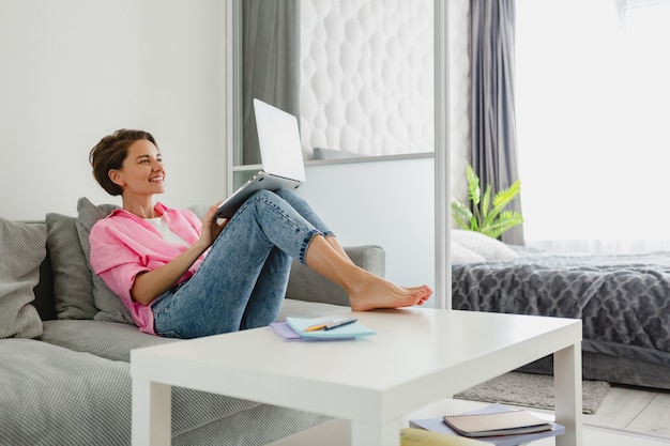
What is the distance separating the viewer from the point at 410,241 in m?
3.03

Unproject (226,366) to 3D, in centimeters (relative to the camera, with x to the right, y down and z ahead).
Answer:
(-17, 22, 105)

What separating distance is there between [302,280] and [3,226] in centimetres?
110

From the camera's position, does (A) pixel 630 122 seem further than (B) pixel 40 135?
Yes

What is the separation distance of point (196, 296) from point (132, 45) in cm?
163

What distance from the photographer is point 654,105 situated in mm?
5172

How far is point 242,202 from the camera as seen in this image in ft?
6.68

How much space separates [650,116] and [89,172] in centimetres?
411

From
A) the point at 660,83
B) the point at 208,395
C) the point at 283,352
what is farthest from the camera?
the point at 660,83

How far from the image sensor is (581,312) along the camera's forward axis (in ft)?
10.3

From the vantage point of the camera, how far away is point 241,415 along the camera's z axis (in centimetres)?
174

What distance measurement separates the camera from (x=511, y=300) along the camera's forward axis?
3355 millimetres

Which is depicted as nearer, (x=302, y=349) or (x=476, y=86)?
(x=302, y=349)

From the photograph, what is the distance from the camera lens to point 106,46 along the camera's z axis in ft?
9.83

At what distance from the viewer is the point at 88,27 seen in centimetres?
291

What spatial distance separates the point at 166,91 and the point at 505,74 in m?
3.31

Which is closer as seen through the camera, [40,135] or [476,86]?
[40,135]

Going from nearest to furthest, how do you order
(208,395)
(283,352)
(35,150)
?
(283,352)
(208,395)
(35,150)

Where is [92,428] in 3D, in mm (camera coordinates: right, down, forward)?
(-491, 416, 1399)

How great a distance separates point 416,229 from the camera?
3.01m

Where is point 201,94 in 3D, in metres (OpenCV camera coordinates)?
(-0.67, -0.65, 3.49)

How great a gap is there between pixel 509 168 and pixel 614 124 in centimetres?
86

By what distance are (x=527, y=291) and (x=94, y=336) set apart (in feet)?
6.98
